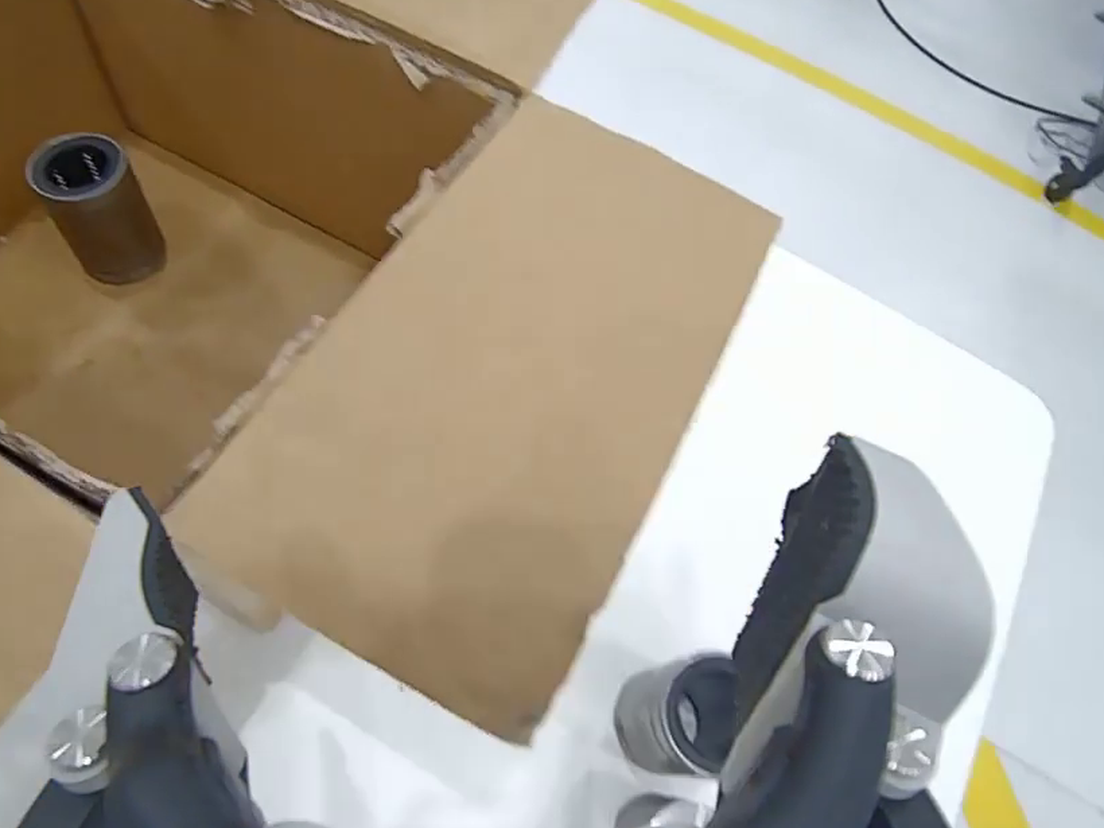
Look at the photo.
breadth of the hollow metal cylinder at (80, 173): 1.9 in.
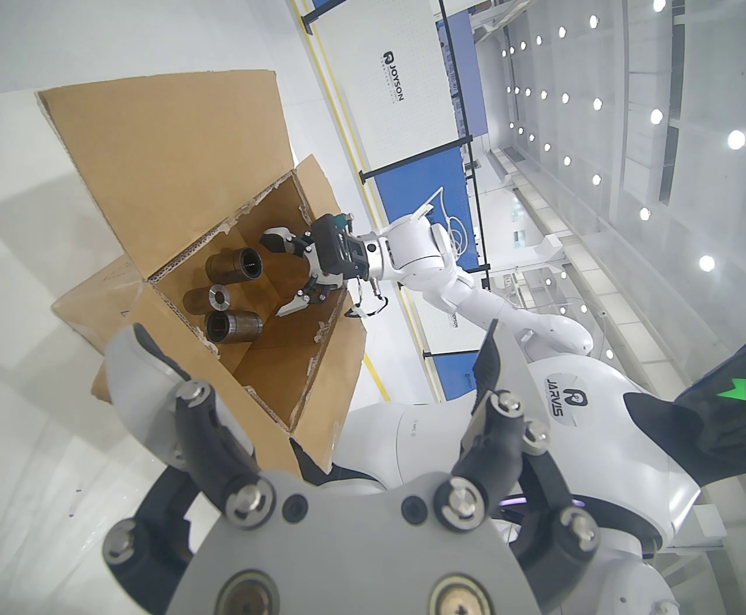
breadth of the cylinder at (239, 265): 1.9 in.
